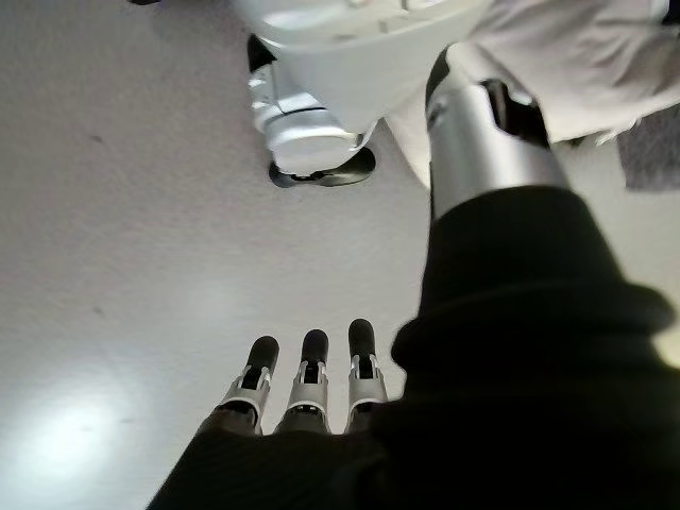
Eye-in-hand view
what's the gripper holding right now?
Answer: nothing that can be seen
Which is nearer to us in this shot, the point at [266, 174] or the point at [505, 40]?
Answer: point at [505, 40]
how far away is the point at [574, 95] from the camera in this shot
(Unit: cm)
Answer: 28.4
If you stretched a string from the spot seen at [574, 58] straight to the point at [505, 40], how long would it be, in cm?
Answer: 5.5
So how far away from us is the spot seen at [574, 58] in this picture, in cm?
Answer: 25.7
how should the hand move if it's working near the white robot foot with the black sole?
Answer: slowly, without bumping it
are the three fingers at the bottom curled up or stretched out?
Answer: stretched out
